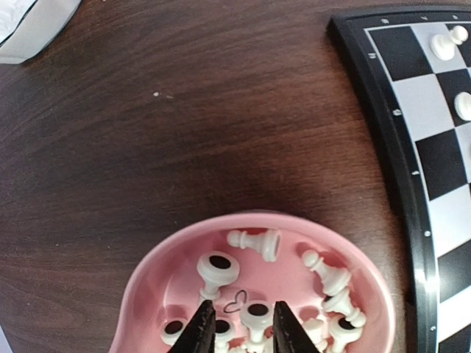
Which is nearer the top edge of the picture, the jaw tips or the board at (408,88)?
the board at (408,88)
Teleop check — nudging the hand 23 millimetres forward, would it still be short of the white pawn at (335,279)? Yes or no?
no
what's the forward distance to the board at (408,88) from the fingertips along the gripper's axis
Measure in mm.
50 millimetres
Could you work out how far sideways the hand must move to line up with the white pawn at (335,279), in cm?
right 4.1 centimetres
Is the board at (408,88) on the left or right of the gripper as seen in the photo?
right
